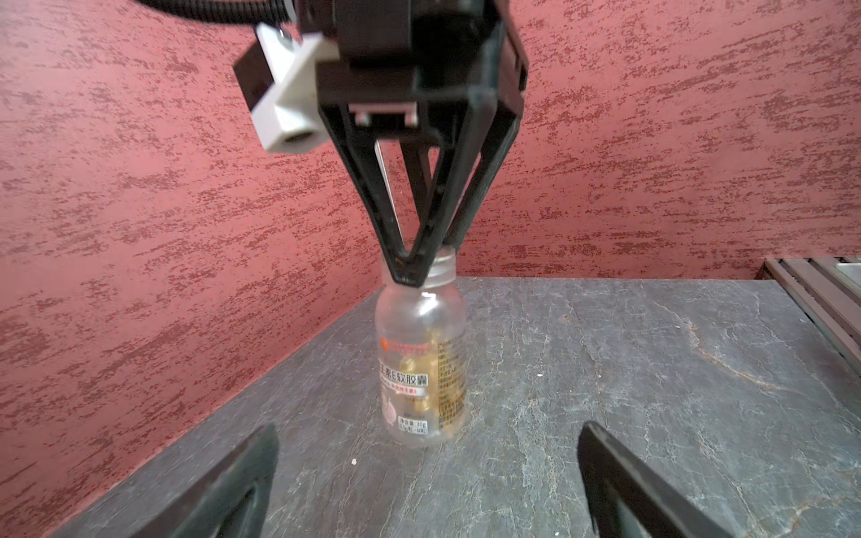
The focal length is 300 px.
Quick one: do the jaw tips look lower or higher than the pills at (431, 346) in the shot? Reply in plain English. The jaw tips are lower in the shot.
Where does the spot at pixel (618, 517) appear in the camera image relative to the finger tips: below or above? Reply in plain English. The spot at pixel (618, 517) appears below the finger tips in the camera image.
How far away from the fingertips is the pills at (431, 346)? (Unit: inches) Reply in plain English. Right now, the pills at (431, 346) is 2.3 inches from the gripper tips.
